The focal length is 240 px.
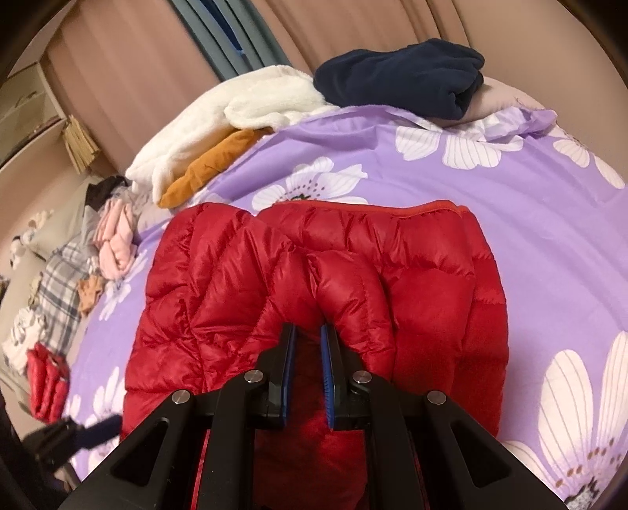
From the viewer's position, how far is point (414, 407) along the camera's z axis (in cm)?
6.4

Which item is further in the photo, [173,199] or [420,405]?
[173,199]

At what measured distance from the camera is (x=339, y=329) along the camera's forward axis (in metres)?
0.104

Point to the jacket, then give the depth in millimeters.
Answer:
(314, 282), 114 millimeters

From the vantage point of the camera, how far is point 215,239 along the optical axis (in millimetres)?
126

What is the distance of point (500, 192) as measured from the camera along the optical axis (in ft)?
0.630

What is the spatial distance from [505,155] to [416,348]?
29.5 centimetres

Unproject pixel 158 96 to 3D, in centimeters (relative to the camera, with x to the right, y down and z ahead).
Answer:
(-85.7, -96.0, 88.2)

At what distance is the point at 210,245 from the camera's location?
0.409ft

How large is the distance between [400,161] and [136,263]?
2.395 ft

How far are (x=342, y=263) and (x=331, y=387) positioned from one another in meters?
0.059

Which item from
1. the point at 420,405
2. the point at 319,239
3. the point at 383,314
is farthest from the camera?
the point at 319,239

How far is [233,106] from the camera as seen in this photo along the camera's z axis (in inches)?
16.56

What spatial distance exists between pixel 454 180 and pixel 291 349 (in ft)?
0.865

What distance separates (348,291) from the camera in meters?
0.107

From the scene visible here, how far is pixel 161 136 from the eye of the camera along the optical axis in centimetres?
46.0

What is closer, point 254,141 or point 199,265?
point 199,265

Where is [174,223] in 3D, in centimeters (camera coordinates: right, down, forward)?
(-9.8, -3.3, 15.0)
